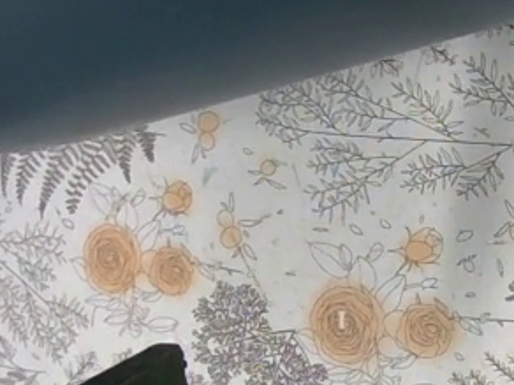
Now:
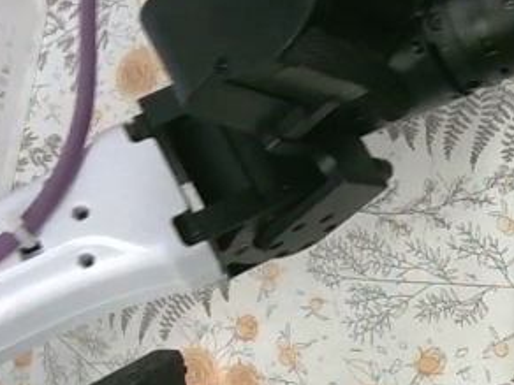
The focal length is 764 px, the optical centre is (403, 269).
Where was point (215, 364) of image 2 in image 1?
[137, 246]
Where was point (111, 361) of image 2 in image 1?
[6, 239]
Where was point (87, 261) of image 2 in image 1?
moved
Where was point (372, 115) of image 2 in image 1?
moved
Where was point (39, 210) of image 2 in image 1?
moved
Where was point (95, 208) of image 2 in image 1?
moved
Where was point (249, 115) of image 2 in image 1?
out of view
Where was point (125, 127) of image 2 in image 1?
out of view
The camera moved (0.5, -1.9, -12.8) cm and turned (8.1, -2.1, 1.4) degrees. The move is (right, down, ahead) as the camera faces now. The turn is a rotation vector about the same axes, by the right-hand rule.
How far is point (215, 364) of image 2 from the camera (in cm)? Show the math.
Same point in image 1: (137, 246)
Lens distortion: small
Corrected for the turn = (137, 246) rotated by (-8.1, 2.1, -1.4) degrees = (167, 360)
Disparity in x = 167 − 215 = -48 px
Pixels from centre = 167 − 403 = -236 px
Depth = (focal length × move right − pixels from centre × move ahead) / disparity = (764 × 0.5 − (-236) × (-12.8)) / (-48) = (382 − 3020.8) / (-48) = -2638.8 / (-48) = 55.0 cm
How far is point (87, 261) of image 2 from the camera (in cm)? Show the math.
Same point in image 1: it moved, so can't triangulate
Estimated depth ≈ 28.6 cm
